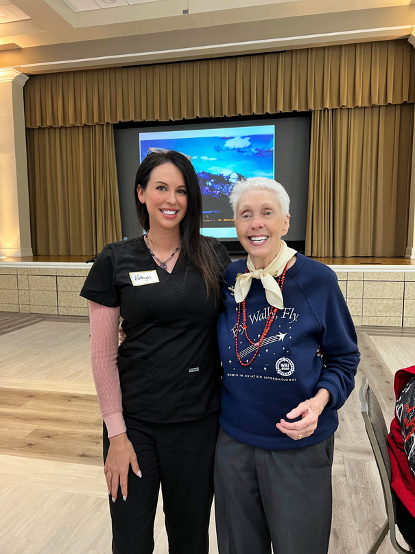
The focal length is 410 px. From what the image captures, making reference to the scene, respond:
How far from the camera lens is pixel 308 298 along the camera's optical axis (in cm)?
112

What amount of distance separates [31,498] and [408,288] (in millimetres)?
4653

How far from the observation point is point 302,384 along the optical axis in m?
1.08

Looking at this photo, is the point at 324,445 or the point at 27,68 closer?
the point at 324,445

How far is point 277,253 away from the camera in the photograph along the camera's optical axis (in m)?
1.20

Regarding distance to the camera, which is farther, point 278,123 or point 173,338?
point 278,123

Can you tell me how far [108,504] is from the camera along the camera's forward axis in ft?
6.54

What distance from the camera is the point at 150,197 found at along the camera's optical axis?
1.24 metres

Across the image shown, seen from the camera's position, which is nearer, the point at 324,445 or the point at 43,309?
the point at 324,445

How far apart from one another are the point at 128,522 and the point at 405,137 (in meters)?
6.98

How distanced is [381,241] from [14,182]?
6.55 meters

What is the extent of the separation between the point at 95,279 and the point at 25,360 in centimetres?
332

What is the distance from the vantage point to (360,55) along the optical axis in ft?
20.5

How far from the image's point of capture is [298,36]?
6047mm

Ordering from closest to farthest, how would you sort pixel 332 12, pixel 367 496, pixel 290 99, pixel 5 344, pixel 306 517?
1. pixel 306 517
2. pixel 367 496
3. pixel 5 344
4. pixel 332 12
5. pixel 290 99

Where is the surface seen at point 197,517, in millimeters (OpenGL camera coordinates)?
(-29, -727, -1234)

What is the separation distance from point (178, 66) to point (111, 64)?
3.69 feet

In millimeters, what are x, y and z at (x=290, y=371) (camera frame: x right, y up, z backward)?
(221, -252, -1083)

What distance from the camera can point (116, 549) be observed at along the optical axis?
3.97ft

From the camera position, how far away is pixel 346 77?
631cm

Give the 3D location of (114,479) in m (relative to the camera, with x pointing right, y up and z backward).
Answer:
(-0.27, -0.59, -1.18)

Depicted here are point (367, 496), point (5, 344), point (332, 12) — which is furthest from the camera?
point (332, 12)

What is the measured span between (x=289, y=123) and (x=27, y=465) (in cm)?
633
